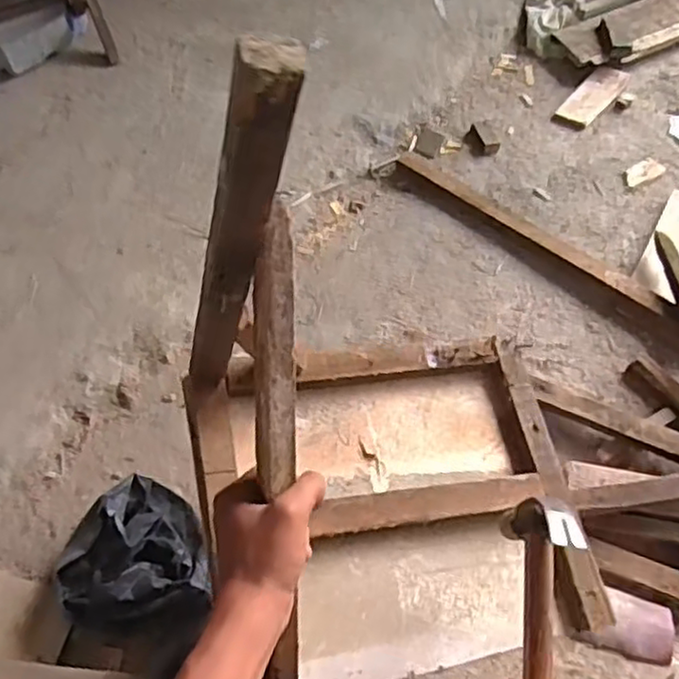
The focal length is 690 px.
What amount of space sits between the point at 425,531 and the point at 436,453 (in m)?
0.075

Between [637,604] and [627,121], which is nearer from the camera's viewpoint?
[637,604]

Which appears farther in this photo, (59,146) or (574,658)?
(59,146)

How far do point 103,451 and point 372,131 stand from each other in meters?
0.684

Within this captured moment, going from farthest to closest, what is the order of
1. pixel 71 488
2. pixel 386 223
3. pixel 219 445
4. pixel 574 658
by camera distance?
1. pixel 386 223
2. pixel 71 488
3. pixel 574 658
4. pixel 219 445

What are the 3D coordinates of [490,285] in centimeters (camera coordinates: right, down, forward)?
(22.4, -8.1, 101.8)

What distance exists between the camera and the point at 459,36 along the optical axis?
130.9cm

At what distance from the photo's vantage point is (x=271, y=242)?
1.387ft

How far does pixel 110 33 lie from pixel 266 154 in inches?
46.08

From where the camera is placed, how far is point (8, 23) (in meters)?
1.278

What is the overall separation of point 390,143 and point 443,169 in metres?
0.107

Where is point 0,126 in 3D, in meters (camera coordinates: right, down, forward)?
(-0.606, -0.382, 1.224)

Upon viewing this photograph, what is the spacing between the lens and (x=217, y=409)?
0.594 meters

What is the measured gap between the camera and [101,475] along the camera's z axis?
0.881 meters

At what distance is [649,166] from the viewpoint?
3.705ft

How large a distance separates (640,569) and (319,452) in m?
0.420

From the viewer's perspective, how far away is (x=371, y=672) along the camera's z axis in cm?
55.8

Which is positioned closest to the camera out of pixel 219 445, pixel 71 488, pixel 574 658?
pixel 219 445

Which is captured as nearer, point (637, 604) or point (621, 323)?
point (637, 604)

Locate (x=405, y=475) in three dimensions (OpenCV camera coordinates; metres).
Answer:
(0.061, 0.125, 0.638)

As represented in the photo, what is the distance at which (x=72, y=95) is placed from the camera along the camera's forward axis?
1272mm

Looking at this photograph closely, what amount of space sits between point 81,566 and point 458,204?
753 millimetres

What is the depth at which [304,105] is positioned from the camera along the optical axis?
1.185m
